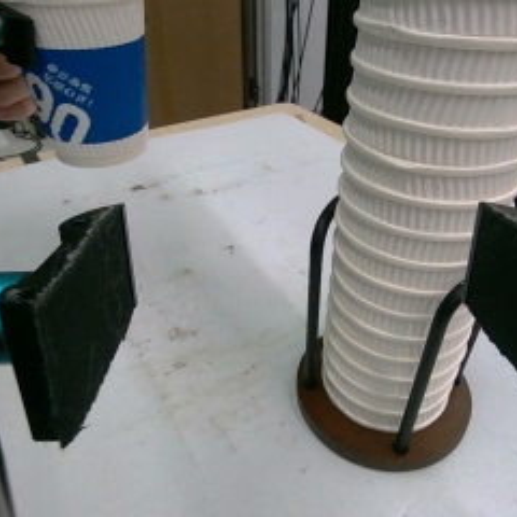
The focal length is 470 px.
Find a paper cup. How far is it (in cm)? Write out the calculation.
Location: (87, 78)
Edges: (29, 84), (146, 79)
Span in pixels = sqrt((146 - 29)**2 + (84 - 79)**2) = 117 px
Real span ~ 6.1 cm
Distance = focal length * real span / span in pixels = 470 * 6.1 / 117 = 24.5 cm
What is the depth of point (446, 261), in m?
0.196
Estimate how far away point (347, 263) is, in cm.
22.4
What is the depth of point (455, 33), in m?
0.149
